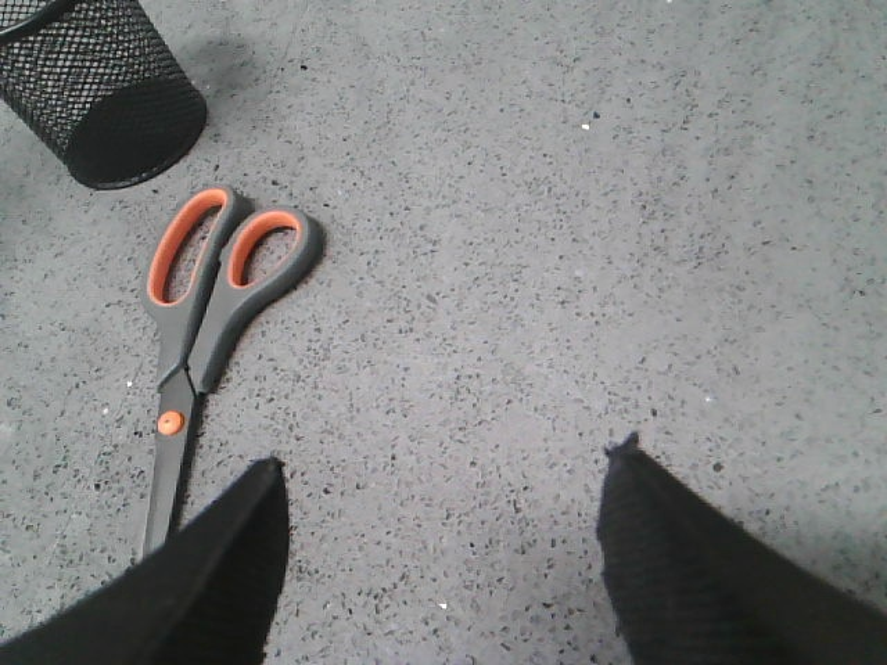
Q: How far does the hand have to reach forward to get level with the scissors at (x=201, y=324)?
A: Approx. 17.9 cm
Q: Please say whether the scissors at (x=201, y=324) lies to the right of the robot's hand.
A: Nope
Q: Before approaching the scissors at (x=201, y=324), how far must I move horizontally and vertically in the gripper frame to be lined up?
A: 10.5 cm left and 3.6 cm down
